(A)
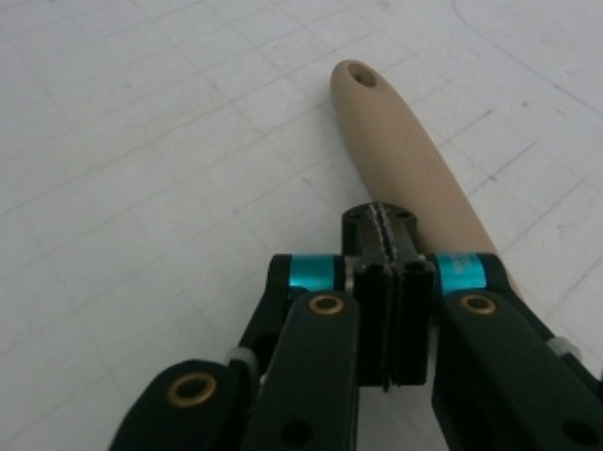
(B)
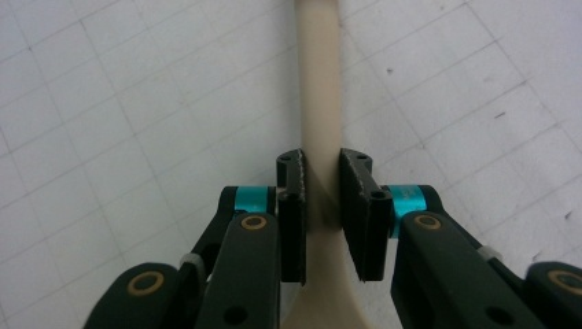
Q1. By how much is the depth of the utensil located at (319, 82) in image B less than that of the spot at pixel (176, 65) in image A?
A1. 5.6 centimeters

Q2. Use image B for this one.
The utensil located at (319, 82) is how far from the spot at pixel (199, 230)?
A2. 6.9 centimeters

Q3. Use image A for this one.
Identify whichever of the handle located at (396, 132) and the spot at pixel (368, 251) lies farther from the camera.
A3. The handle located at (396, 132)

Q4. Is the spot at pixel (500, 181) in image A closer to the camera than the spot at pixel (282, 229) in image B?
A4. No

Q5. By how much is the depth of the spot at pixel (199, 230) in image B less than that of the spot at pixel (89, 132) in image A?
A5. 2.7 centimeters

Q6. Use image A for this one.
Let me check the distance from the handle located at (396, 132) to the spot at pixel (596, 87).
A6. 10.4 centimeters

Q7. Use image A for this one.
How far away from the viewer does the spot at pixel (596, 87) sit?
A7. 14.8 centimeters

